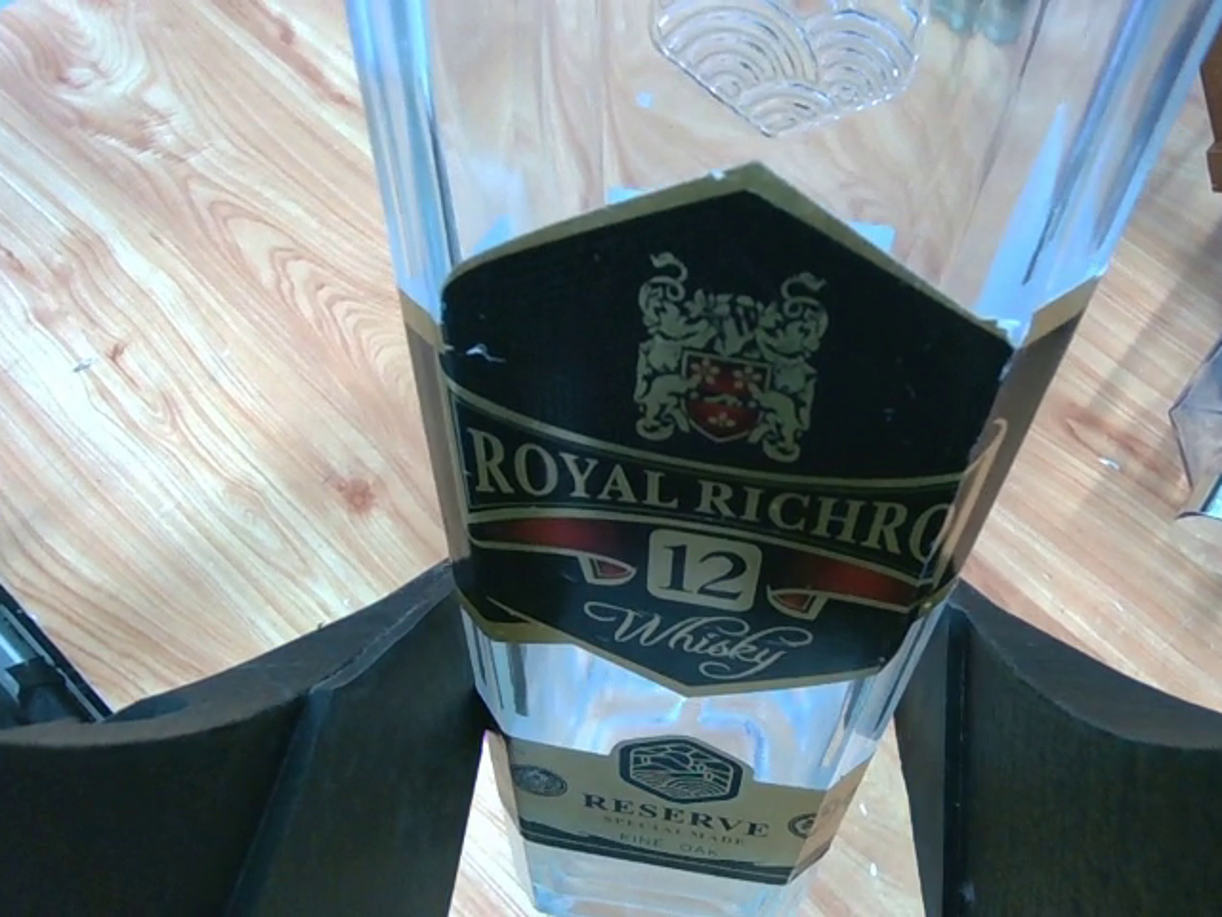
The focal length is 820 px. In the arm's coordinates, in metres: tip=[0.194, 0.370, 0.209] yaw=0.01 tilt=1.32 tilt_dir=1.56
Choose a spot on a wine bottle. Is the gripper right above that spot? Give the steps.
Wine bottle: pixel (760, 209)
Where the gripper would land: (694, 561)
Gap right in the image ≈ 0.002 m
Gap up in the image ≈ -0.006 m (as if seen from straight overhead; perspective puts the point's pixel above the landing spot)
Image right, in the arm's axes = (cos(yaw), sin(yaw)) = (cos(0.01), sin(0.01)) = (1.000, 0.010)
Image up, in the arm's axes = (-sin(yaw), cos(yaw)) = (-0.010, 1.000)
Move = gap right × image right + gap up × image up = 0.002 × (1.000, 0.010) + (-0.006) × (-0.010, 1.000) = (0.002, -0.006) m
Goal = tip + move = (0.194, 0.370) + (0.002, -0.006) = (0.196, 0.364) m
Distance to move = √(0.002² + (-0.006)²) = 0.006 m
Lined up (within 0.02 m)? 0.006 < 0.02, so yes
